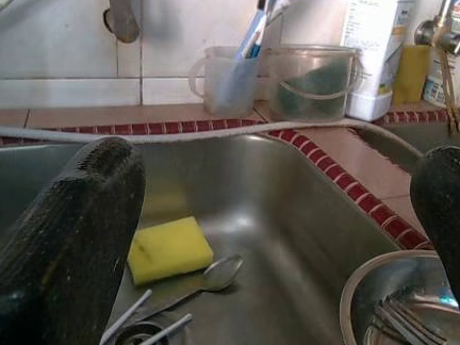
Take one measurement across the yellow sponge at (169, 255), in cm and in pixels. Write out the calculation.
Physical size ≈ 6.3 cm
Edge pixels: (161, 225), (175, 274)
Apparent size = √((175 - 161)² + (274 - 225)²) = 51 px
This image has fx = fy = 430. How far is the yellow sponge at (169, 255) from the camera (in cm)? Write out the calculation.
Distance = focal length · physical size / apparent size = 430 · 6.3 / 51 = 53.1 cm
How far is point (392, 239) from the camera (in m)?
0.364
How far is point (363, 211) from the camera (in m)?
0.399
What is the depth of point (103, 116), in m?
0.518
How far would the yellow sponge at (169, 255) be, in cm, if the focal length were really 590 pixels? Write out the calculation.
Distance = focal length · physical size / apparent size = 590 · 6.3 / 51 = 72.9 cm
